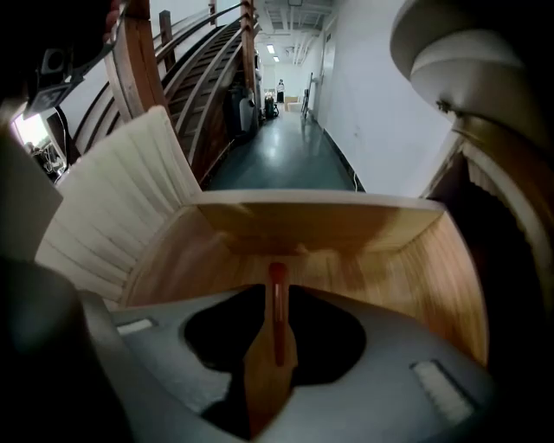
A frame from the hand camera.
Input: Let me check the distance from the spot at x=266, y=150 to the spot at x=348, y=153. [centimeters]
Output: Somewhere around 96.2 cm.
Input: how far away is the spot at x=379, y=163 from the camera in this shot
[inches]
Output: The camera is 30.2 in from the spot at x=379, y=163.
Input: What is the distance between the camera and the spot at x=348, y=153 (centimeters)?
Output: 124.6 cm from the camera.
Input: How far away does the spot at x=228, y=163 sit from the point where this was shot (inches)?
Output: 51.4 in.
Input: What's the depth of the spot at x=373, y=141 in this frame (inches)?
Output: Estimated at 31.6 in.
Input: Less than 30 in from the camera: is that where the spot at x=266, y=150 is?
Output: No.
